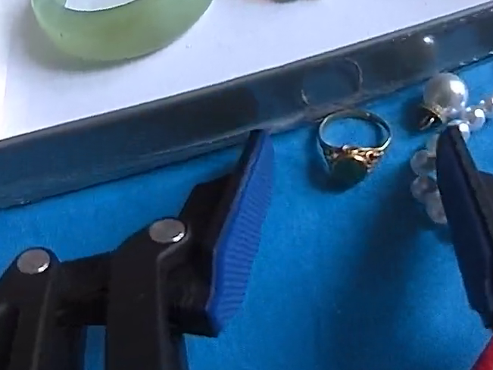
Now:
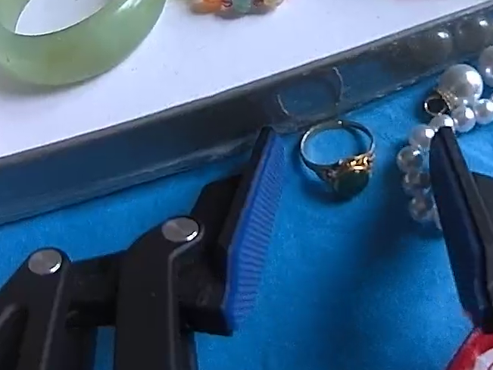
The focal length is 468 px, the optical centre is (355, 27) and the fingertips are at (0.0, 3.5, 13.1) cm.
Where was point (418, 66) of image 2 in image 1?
[463, 49]
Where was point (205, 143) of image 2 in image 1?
[263, 116]
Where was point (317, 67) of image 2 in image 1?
[365, 46]
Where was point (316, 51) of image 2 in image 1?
[365, 32]
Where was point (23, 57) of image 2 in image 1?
[78, 32]
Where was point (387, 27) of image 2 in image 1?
[433, 13]
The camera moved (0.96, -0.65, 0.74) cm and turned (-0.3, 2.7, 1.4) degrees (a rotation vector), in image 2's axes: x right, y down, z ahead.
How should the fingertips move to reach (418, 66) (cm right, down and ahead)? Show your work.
Same point in image 1: (463, 49)
Lens distortion: too large to triangulate
Estimated depth ≈ 13.7 cm
Right of the camera = (x − centre x) × depth ÷ focal length = (418 − 355) × 13.7 ÷ 468 = 1.8 cm
Down from the camera = (y − centre y) × depth ÷ focal length = (66 − 27) × 13.7 ÷ 468 = 1.1 cm
From the fingertips = (right, down, depth) − fingertips = (1.8, 1.1, 13.7) − (0.0, 3.5, 13.1) = (1.8, -2.4, 0.6) cm
Between the fingers? no
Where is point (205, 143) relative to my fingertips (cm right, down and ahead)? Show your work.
Same point in image 1: (263, 116)
Lens distortion: too large to triangulate
Estimated depth ≈ 11.5 cm
Right of the camera ≈ -3.9 cm
Down from the camera ≈ 3.0 cm
From the fingertips = (right, down, depth) − fingertips = (-3.9, 3.0, 11.5) − (0.0, 3.5, 13.1) = (-3.9, -0.5, -1.6) cm
Between the fingers? maybe
